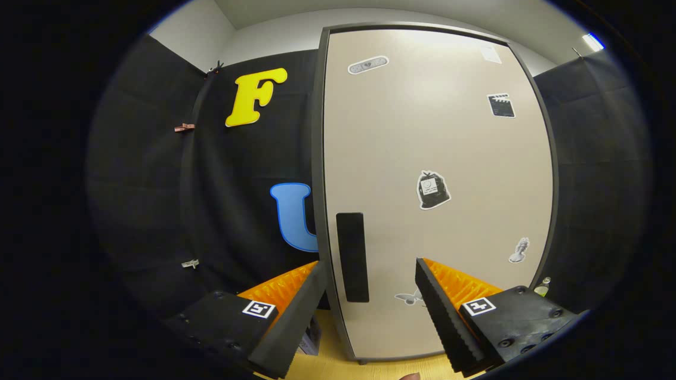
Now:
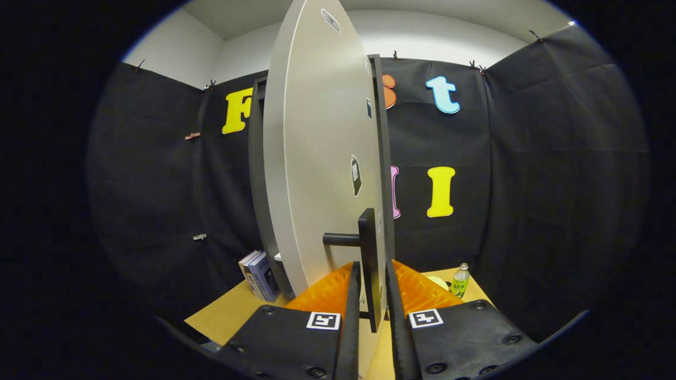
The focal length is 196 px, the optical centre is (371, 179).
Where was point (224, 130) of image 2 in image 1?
[229, 122]
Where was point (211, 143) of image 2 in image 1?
[207, 139]
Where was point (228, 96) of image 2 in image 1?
[238, 80]
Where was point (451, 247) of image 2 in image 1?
hidden
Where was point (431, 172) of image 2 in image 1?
hidden
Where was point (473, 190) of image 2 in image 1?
hidden
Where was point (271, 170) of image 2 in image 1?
moved
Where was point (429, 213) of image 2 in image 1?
hidden
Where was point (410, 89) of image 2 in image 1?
hidden
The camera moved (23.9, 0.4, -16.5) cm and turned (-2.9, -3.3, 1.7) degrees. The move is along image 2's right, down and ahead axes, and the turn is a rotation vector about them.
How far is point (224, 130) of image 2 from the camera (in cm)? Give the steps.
Match in image 1: (229, 122)
Lens distortion: too large to triangulate
Depth ≈ 85.3 cm
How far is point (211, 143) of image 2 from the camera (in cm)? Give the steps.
Match in image 1: (207, 139)
Lens distortion: too large to triangulate
Depth ≈ 84.6 cm
